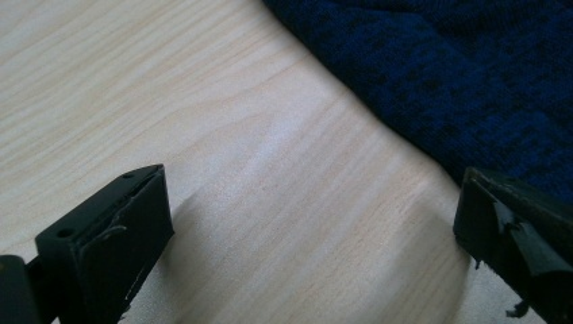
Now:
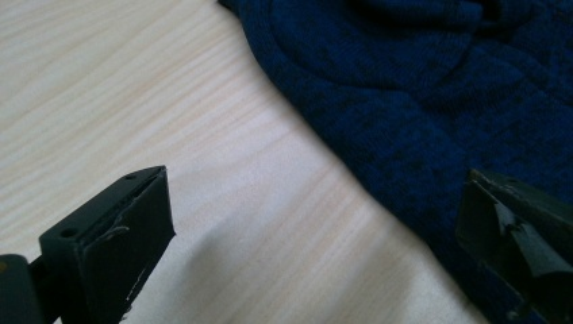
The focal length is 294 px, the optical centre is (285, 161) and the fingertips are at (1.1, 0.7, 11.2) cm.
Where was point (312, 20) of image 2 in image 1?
out of view
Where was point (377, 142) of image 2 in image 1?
[389, 62]
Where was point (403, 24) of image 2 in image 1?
out of view
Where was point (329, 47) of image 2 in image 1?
out of view
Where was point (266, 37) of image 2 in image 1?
out of view
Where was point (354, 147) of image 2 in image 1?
[364, 69]
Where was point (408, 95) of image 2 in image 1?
[422, 17]
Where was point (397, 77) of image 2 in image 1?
out of view
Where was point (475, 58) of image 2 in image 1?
out of view
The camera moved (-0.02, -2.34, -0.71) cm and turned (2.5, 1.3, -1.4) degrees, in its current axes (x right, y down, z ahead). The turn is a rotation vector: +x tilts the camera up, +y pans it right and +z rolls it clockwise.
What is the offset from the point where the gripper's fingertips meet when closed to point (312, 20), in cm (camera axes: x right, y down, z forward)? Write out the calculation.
In image 1: out of view, so can't triangulate
Estimated depth ≈ 14.1 cm
Right of the camera = (x − centre x) × depth ÷ focal length = (312 − 285) × 14.1 ÷ 294 = 1.3 cm
Down from the camera = (y − centre y) × depth ÷ focal length = (20 − 161) × 14.1 ÷ 294 = -6.8 cm
Offset = (right, down, depth) − fingertips = (1.3, -6.8, 14.1) − (1.1, 0.7, 11.2) = (0.2, -7.5, 2.9) cm
Between the fingers? no
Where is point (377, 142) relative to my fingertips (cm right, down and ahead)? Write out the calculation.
In image 1: (389, 62)
Lens distortion: small
With the camera's turn undone = (389, 62) rotated by (-2.5, -1.3, 1.4) degrees = (382, 79)
Disparity in y = 79 − 142 = -63 px
Pixels from centre = 79 − 161 = -82 px
Depth = (focal length × move down − pixels from centre × move ahead) ÷ disparity = (294 × (-2.34) − (-82) × (-0.71)) ÷ (-63) = (-687.96 − 58.22) ÷ (-63) = -746.18 ÷ (-63) = 11.8 cm
Right of the camera = (x − centre x) × depth ÷ focal length = (377 − 285) × 11.8 ÷ 294 = 3.7 cm
Down from the camera = (y − centre y) × depth ÷ focal length = (142 − 161) × 11.8 ÷ 294 = -0.8 cm
Offset = (right, down, depth) − fingertips = (3.7, -0.8, 11.8) − (1.1, 0.7, 11.2) = (2.6, -1.5, 0.6) cm
Between the fingers? maybe
